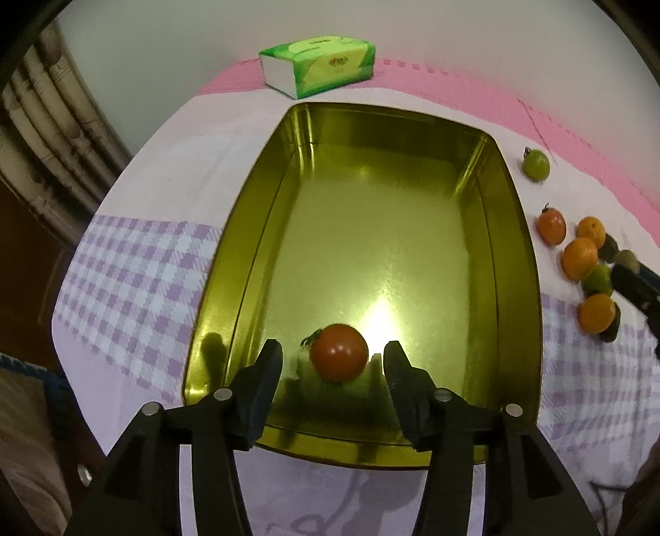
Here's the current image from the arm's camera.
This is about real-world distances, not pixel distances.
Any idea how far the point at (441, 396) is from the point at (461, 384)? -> 7.7 cm.
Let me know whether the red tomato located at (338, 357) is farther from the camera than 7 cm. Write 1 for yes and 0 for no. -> 1
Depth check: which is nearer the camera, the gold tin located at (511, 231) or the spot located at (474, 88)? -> The gold tin.
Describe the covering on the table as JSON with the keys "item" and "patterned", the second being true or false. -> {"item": "tablecloth", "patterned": true}
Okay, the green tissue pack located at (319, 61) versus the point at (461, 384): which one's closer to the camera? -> The point at (461, 384).
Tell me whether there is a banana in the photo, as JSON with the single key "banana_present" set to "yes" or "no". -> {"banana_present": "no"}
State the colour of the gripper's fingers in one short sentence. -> The gripper's fingers are black.
